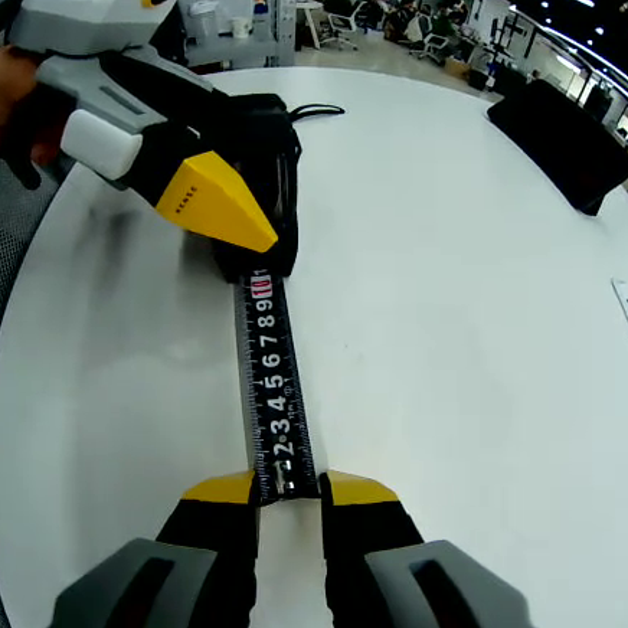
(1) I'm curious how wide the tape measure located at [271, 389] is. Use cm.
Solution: 2.5
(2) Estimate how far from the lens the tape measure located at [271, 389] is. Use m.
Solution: 0.127
